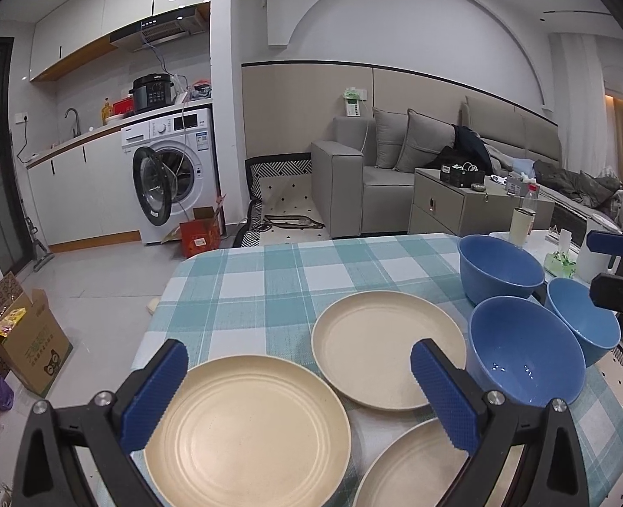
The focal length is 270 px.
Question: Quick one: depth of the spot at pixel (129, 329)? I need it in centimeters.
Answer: That's 93.4 cm.

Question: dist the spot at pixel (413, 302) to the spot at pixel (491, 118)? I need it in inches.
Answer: They're about 103.3 in apart.

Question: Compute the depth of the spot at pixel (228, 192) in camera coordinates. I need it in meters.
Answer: 1.603 m.

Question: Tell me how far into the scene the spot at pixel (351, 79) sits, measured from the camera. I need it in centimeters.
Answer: The camera is 179.7 cm from the spot at pixel (351, 79).

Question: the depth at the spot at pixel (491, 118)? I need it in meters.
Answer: 1.902 m or so.

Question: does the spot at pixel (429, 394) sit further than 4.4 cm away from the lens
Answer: Yes.

